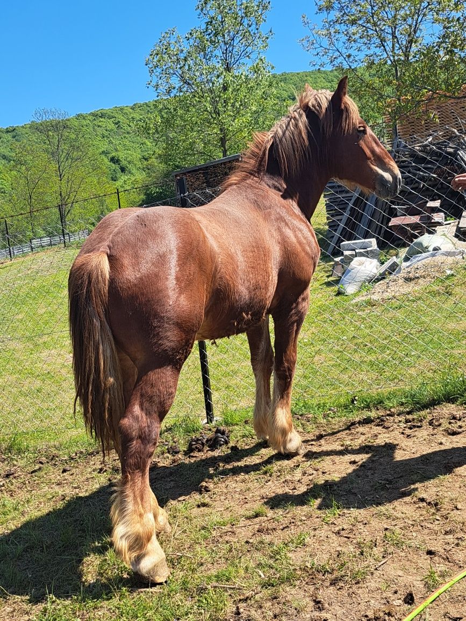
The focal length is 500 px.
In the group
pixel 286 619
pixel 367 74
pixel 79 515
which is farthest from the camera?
pixel 367 74

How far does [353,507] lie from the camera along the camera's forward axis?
9.67 ft

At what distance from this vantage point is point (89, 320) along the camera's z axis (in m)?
2.58

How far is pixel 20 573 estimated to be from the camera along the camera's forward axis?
2.85 meters

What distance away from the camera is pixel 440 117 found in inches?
655

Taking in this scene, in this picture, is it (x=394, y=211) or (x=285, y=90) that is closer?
(x=394, y=211)

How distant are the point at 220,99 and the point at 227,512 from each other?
2974 centimetres

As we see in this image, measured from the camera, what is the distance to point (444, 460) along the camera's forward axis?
3232 millimetres

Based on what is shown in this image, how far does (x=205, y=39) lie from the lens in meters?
31.5

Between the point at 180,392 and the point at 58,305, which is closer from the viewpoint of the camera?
the point at 180,392

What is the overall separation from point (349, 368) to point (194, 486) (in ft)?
8.18

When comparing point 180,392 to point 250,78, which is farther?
point 250,78

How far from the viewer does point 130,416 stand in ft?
8.30

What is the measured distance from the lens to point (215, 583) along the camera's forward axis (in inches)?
98.3

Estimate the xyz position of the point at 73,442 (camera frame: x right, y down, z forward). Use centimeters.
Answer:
(-153, 127, 474)

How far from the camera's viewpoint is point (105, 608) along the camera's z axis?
2.47 m

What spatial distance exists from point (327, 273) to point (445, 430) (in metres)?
6.85

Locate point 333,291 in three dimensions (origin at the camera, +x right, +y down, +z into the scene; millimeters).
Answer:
(1794, -331, 8852)

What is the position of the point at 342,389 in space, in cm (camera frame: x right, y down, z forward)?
(110, 79, 500)

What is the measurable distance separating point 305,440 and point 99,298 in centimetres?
230

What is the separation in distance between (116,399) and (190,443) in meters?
1.74

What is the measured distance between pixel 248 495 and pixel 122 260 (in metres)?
1.85

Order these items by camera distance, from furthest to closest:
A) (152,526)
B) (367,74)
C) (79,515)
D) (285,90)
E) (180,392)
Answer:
(285,90) > (367,74) > (180,392) > (79,515) > (152,526)
